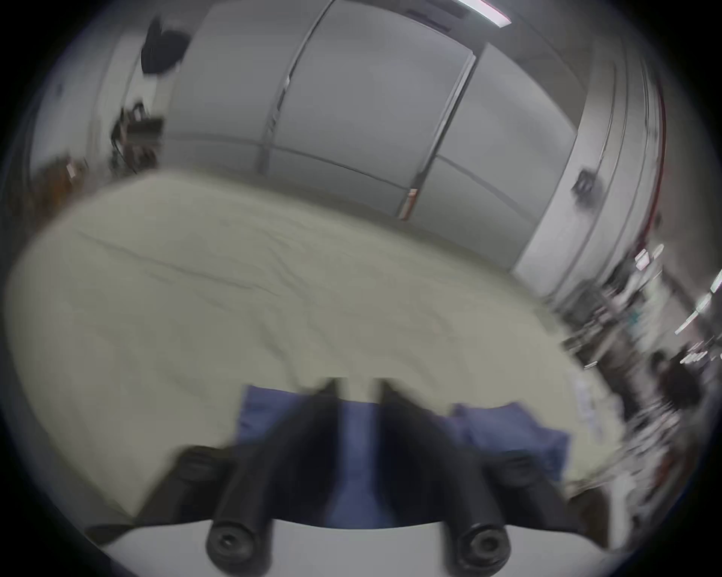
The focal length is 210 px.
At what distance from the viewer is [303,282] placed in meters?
0.372

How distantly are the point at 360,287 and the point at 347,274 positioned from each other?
4.6cm

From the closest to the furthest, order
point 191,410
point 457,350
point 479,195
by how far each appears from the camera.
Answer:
point 191,410 < point 457,350 < point 479,195

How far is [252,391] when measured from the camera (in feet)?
0.619

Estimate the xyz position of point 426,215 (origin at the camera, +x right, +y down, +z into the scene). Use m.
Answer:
(0.455, -0.511, 1.380)

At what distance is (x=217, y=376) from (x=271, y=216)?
18.87 inches

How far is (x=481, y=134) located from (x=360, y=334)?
1.553 metres

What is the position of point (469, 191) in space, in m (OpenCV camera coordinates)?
(0.757, -0.690, 1.271)

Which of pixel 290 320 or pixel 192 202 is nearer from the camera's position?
pixel 290 320

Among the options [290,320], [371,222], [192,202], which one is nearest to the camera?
[290,320]

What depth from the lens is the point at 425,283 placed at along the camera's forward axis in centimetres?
53.5

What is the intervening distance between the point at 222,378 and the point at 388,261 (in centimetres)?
47.0

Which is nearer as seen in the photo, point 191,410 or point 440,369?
point 191,410

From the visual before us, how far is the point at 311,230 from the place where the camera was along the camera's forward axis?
0.560 metres

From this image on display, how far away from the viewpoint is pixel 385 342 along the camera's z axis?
32.1 centimetres

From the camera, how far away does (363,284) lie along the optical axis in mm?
430

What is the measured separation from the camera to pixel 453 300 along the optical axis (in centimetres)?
51.3

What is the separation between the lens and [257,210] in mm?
559

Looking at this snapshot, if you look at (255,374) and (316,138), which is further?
(316,138)

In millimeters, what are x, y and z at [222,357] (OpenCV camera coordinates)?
(-163, 81, 210)

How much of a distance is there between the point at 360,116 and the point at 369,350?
1364mm

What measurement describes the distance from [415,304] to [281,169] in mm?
1292

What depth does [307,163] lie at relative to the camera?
46.96 inches
